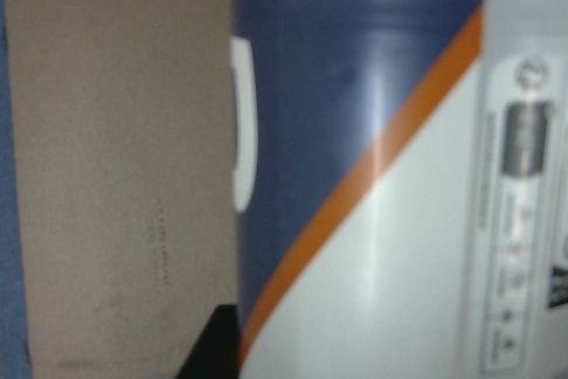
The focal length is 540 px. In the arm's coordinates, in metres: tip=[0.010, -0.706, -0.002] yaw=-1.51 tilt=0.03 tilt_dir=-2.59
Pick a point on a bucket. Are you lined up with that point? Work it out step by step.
Bucket: pixel (447, 14)
Going straight down, the gripper lands at: (407, 314)
Gap right in the image ≈ -0.001 m
Gap up in the image ≈ 0.082 m
Image right, in the arm's axes = (cos(yaw), sin(yaw)) = (cos(-1.51), sin(-1.51)) = (0.061, -0.998)
Image up, in the arm's axes = (-sin(yaw), cos(yaw)) = (0.998, 0.061)
Move = gap right × image right + gap up × image up = -0.001 × (0.061, -0.998) + 0.082 × (0.998, 0.061) = (0.082, 0.006) m
Target = tip + move = (0.010, -0.706) + (0.082, 0.006) = (0.092, -0.700) m
Distance to move = √(0.082² + 0.006²) = 0.082 m
Lined up (within 0.02 m)? 0.082 ≥ 0.02, so no
